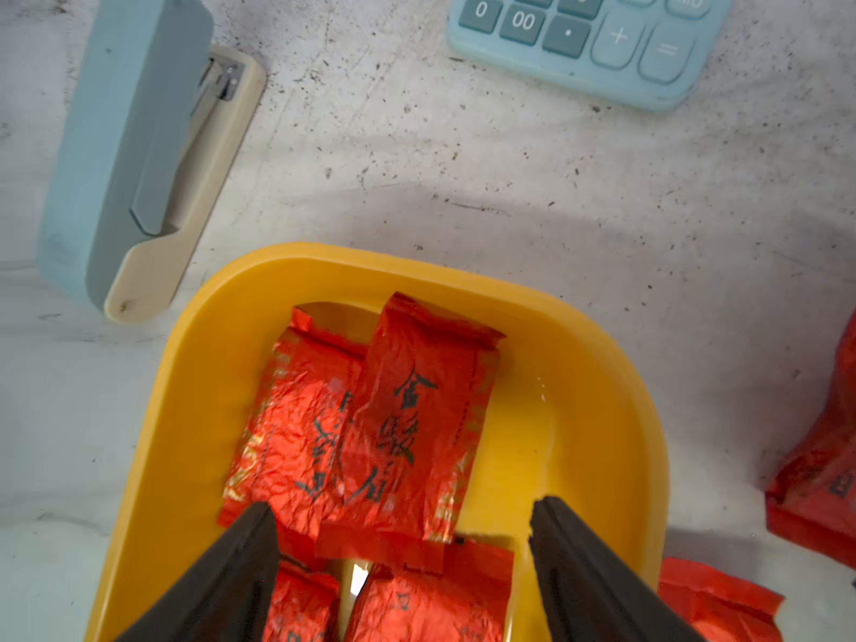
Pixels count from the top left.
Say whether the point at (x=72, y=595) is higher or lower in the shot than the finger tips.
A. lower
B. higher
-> A
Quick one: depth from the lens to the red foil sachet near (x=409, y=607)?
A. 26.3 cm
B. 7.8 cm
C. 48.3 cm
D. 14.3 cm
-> D
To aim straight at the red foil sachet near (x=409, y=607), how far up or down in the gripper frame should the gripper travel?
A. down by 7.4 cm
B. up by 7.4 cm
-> A
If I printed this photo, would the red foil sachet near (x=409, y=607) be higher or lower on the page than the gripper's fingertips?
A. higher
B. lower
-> B
